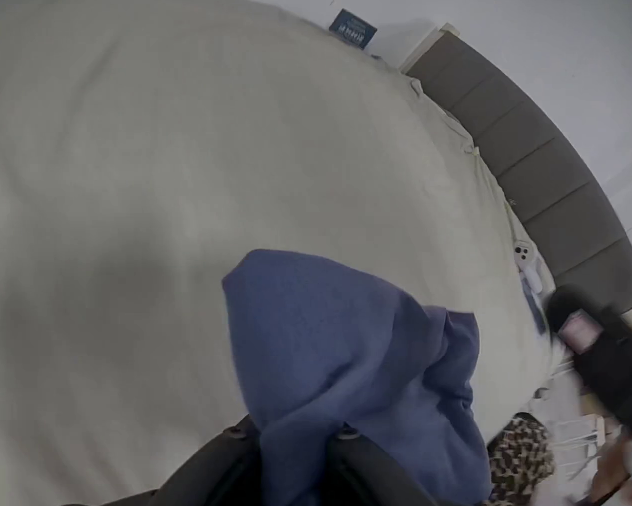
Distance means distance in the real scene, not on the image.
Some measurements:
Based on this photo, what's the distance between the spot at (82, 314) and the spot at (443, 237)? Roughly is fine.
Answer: approximately 42 centimeters
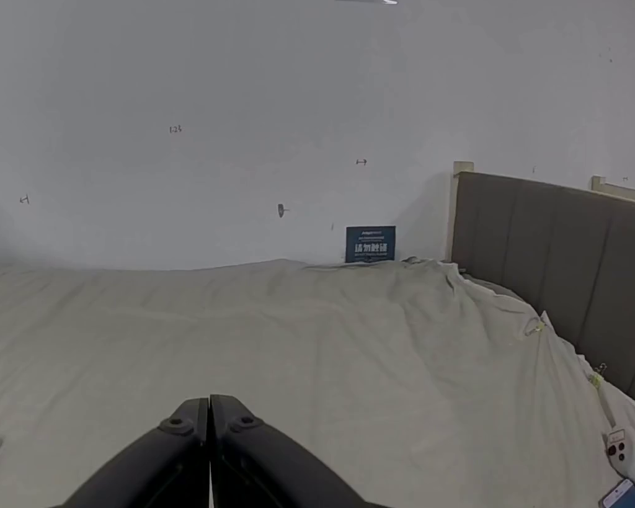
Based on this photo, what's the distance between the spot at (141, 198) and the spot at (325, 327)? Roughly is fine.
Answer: approximately 78 centimeters
